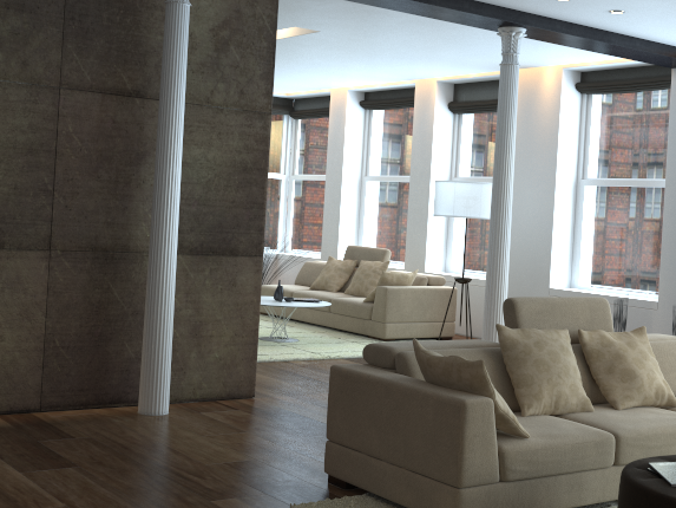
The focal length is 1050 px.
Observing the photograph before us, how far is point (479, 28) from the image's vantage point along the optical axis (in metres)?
8.97

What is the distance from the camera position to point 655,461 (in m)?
4.52

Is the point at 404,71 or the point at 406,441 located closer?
the point at 406,441

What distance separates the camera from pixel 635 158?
34.8 ft

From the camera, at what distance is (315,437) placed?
247 inches

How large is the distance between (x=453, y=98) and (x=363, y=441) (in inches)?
330

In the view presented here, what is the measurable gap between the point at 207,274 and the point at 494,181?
2.56 meters

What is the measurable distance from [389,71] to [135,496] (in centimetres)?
803

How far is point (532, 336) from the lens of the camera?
5.43 metres

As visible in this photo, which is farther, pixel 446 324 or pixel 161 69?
pixel 446 324

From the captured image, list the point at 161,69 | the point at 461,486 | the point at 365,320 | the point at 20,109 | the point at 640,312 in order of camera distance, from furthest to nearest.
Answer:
the point at 365,320 → the point at 640,312 → the point at 161,69 → the point at 20,109 → the point at 461,486

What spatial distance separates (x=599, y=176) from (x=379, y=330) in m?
2.84

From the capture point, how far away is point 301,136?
15.7m

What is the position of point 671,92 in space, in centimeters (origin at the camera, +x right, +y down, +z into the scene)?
(317, -153, 983)

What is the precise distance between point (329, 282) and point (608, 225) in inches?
132

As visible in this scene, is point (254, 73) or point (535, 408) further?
point (254, 73)

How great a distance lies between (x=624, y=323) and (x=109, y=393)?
4.71 meters

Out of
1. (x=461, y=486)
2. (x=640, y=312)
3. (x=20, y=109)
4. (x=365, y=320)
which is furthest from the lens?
(x=365, y=320)

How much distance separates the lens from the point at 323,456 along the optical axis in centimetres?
580

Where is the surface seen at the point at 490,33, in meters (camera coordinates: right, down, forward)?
(1.35, -1.95, 9.16)

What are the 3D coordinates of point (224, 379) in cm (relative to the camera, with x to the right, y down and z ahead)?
(-78, 86, 728)

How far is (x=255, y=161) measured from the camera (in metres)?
7.30

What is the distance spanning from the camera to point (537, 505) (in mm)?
4725
